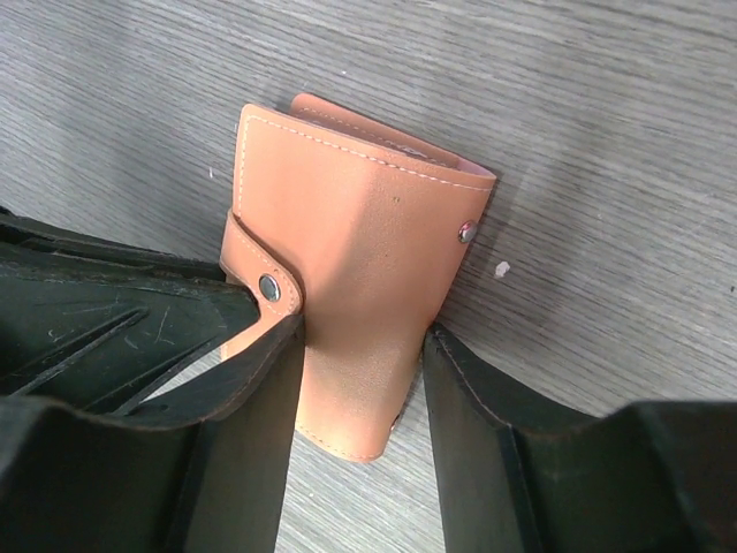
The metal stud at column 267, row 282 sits 3.4 centimetres from the gripper's fingertips.
